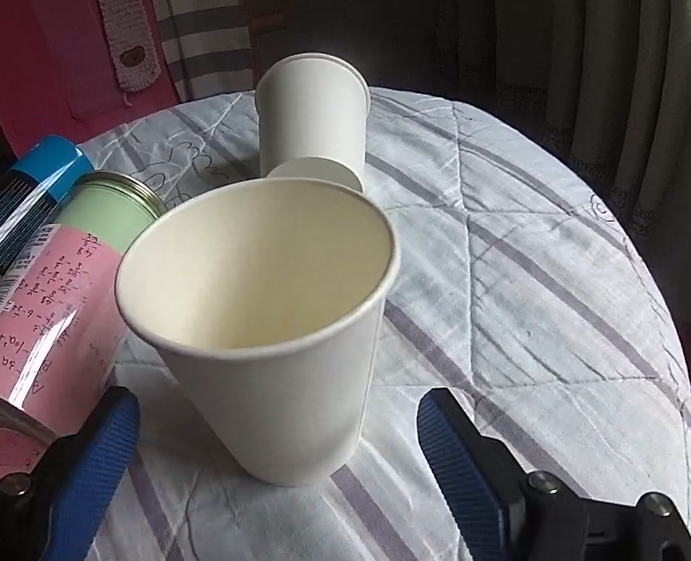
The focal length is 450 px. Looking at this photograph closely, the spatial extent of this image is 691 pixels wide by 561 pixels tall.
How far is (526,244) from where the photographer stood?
215mm

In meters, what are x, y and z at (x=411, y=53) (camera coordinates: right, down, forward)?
(0.241, -0.745, 1.337)

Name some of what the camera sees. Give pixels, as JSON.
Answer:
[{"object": "white paper cup", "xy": [284, 319]}]

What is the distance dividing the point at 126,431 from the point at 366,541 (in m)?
0.086

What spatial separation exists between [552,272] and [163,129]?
1.121 feet

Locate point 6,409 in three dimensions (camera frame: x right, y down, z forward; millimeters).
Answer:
(-120, 48, 122)

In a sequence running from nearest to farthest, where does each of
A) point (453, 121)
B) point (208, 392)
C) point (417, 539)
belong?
1. point (208, 392)
2. point (417, 539)
3. point (453, 121)

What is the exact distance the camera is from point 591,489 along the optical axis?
0.434 ft

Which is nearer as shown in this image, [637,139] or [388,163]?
[388,163]

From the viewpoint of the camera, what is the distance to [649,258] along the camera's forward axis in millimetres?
624

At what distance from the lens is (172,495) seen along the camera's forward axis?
0.477 ft

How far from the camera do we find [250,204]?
0.135 meters

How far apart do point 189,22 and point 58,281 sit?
922 mm

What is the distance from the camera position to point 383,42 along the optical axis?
1.289 metres

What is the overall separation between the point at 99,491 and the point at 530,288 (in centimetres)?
18.8

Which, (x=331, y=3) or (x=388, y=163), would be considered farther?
(x=331, y=3)

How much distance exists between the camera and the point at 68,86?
0.839 metres

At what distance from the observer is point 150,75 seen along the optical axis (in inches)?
34.41
